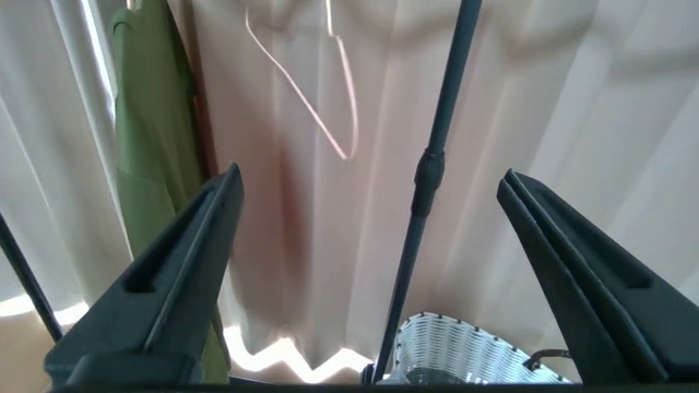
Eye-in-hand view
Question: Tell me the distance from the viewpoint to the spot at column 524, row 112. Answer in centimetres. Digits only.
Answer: 62.5

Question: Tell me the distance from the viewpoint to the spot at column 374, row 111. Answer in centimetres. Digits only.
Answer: 62.7

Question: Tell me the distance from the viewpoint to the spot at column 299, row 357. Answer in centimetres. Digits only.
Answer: 105.7

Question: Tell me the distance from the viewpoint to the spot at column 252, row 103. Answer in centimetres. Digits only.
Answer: 62.3

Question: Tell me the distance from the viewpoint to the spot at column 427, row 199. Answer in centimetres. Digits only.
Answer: 58.7

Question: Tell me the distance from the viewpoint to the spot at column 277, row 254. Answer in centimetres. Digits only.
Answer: 85.3

